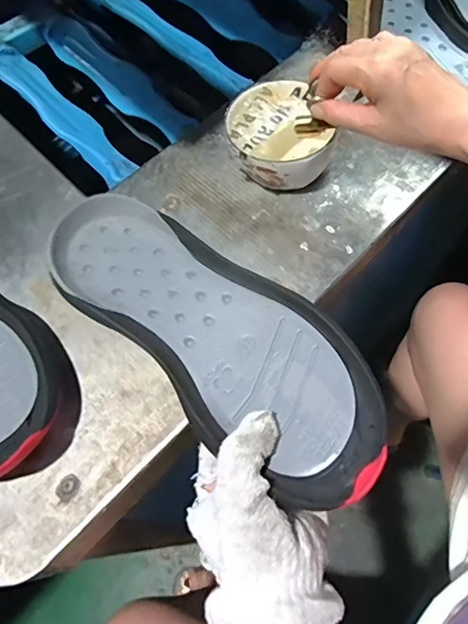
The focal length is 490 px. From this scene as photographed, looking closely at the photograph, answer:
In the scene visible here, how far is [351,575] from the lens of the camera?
3.067ft

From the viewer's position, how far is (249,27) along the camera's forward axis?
64.4 centimetres

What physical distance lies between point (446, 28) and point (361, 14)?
13.4cm

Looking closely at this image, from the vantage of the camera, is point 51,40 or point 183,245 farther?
point 51,40

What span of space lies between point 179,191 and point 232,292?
157 mm

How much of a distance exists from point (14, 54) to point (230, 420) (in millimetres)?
661

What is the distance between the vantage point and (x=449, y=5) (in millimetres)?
494

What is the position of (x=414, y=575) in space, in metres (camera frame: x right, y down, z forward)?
(0.331, 0.466, 0.929)

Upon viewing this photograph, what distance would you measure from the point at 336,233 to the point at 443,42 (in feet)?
0.865

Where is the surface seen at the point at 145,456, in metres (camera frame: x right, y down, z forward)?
(-0.064, 0.104, 0.396)

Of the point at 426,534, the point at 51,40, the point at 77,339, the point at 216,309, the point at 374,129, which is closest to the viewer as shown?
the point at 374,129

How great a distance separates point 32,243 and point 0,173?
11.1 centimetres

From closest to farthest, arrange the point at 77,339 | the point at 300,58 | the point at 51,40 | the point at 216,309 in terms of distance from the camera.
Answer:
the point at 216,309
the point at 77,339
the point at 300,58
the point at 51,40

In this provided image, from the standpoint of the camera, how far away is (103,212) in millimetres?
442

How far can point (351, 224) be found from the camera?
1.459 feet

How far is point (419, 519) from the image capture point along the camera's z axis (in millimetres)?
956

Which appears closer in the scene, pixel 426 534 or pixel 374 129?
pixel 374 129

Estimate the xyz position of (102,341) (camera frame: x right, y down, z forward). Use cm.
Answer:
(-11.1, 2.1, 44.2)

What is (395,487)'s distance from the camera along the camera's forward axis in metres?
0.976

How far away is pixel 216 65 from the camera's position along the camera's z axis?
2.096ft

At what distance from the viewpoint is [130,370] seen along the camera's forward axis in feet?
1.401

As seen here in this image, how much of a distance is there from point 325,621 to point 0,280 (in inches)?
15.18
